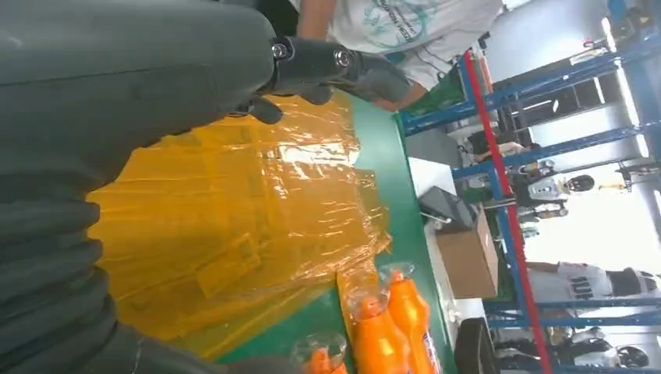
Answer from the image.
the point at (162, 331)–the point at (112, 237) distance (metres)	0.08
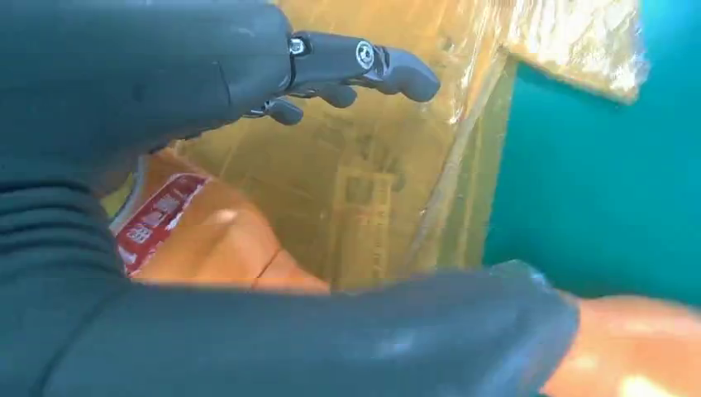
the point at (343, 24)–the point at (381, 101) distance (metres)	0.07
